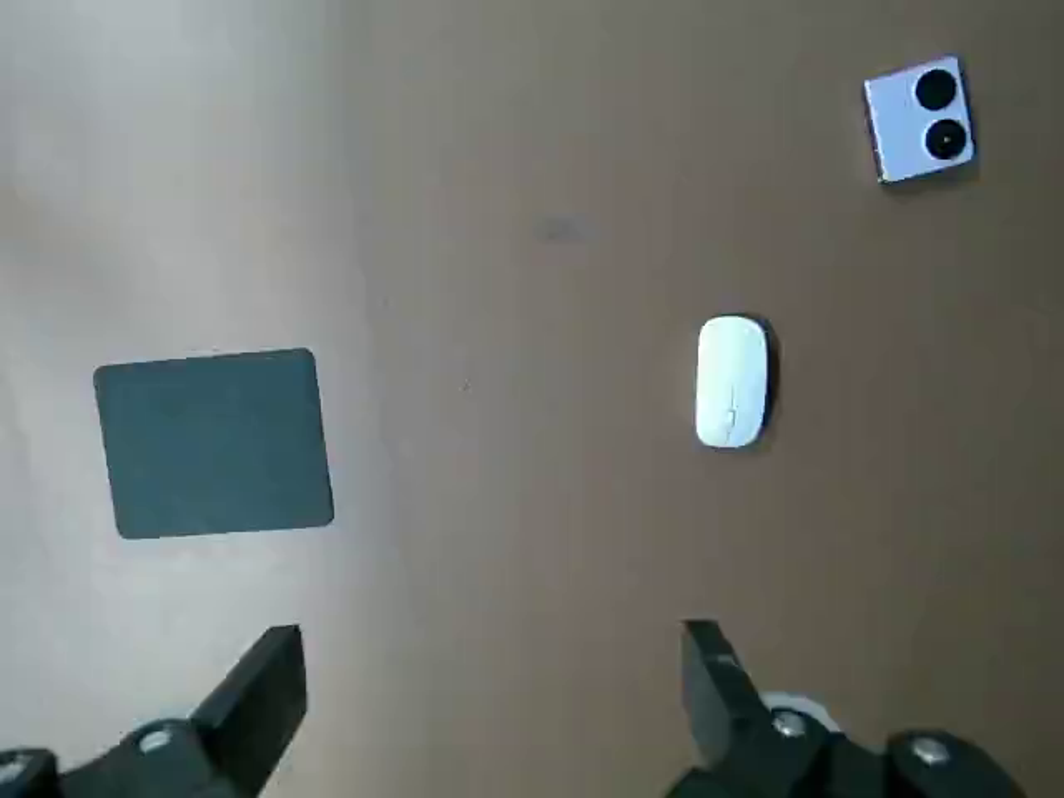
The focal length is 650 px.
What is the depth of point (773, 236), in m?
0.547
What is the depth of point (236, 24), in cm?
54.6
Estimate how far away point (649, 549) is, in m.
0.581
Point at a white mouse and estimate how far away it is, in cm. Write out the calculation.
Location: (733, 341)
Opposite edges: (730, 448), (735, 317)
Size in pixels = √((735 − 730)² + (448 − 317)²) = 131 px
Physical size ≈ 11.2 cm
Distance = focal length × physical size / size in pixels = 650 × 11.2 / 131 = 55.6 cm
